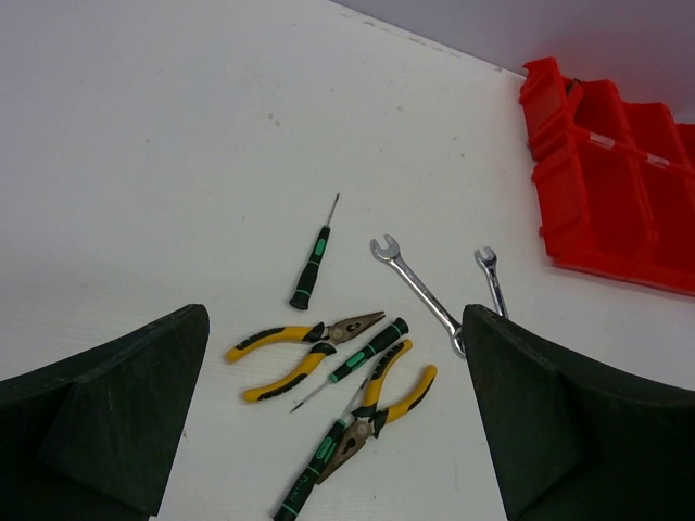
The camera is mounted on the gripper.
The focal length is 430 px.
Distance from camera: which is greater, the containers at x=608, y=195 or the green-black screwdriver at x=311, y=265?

My answer is the containers.

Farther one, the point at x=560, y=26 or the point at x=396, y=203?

The point at x=560, y=26 is deeper.

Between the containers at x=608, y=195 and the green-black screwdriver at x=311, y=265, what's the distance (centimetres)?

Just about 46.8 cm.

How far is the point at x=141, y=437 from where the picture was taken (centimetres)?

I'd estimate 10.3 cm.

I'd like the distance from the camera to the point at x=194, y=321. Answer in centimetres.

Maybe 13.9 cm.

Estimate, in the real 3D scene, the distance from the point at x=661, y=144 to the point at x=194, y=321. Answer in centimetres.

80.1 cm

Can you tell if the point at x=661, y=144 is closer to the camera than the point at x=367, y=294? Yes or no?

No

